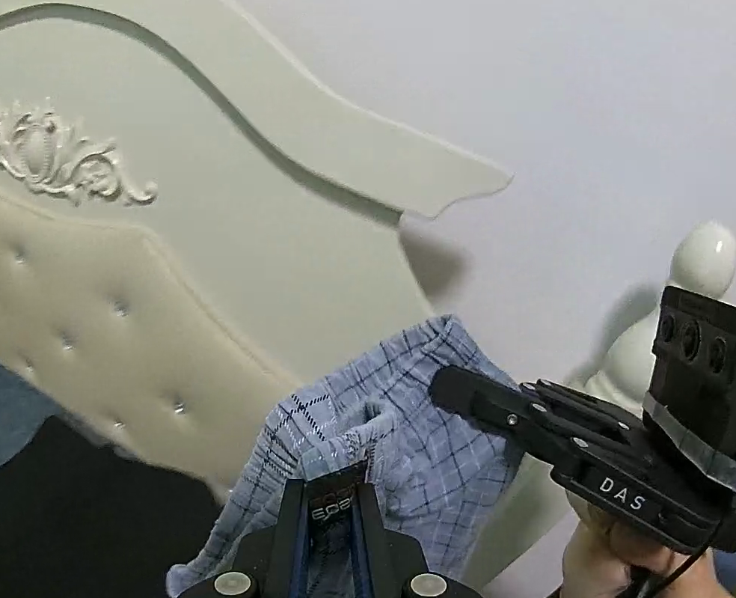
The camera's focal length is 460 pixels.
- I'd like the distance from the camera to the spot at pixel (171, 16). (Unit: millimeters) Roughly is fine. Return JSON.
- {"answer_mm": 334}
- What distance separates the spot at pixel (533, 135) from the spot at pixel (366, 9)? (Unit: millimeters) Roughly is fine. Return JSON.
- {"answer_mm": 205}
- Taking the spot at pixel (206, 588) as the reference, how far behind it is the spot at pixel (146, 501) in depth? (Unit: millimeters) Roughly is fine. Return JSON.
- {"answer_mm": 244}
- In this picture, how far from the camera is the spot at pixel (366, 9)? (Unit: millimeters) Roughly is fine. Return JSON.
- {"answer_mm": 406}
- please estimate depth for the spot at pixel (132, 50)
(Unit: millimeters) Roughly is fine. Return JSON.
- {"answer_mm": 366}
